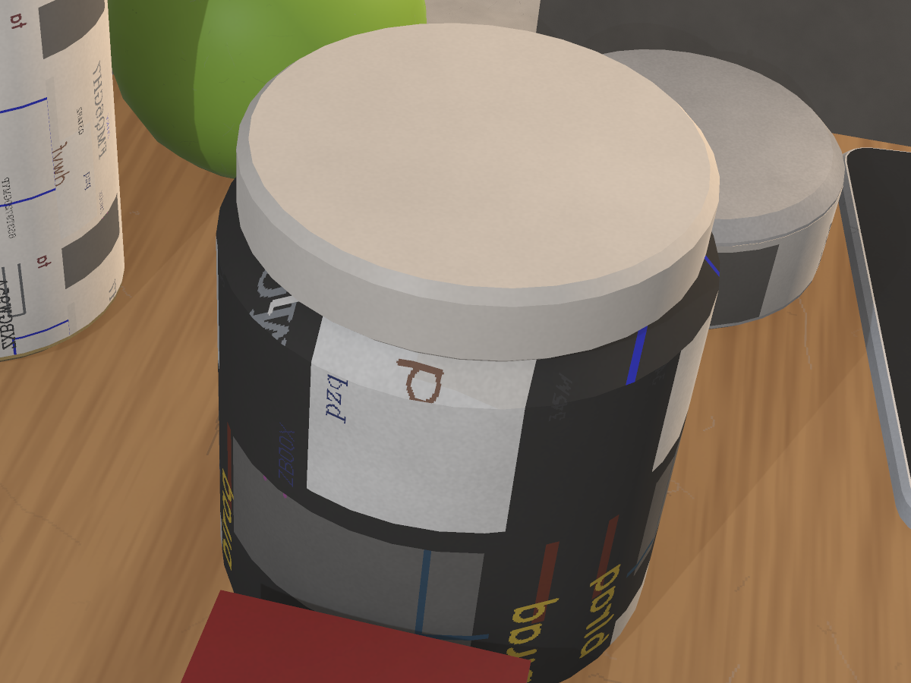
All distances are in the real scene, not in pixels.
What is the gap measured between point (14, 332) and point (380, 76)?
0.125 meters

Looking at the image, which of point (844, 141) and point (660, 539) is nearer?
point (660, 539)

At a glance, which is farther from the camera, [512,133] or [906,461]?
[906,461]

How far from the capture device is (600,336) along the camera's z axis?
0.250m

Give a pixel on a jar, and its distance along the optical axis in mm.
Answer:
[460, 336], 243 mm

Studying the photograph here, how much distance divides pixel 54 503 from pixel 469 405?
128 mm

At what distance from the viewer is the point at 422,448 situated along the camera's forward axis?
0.837 feet

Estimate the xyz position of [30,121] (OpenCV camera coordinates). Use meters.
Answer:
(-0.088, -0.046, 0.328)

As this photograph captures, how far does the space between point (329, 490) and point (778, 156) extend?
18.1 centimetres

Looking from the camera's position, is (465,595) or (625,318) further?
(465,595)

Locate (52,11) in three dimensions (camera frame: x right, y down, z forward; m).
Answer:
(-0.081, -0.066, 0.317)

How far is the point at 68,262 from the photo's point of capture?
14.08 inches

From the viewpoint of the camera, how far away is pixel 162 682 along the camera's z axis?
0.306 metres

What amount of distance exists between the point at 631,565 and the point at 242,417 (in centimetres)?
7.9

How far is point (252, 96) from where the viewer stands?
1.259 feet

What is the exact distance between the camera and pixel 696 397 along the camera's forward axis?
1.250ft

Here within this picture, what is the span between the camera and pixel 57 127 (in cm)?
33.4

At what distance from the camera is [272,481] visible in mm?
279
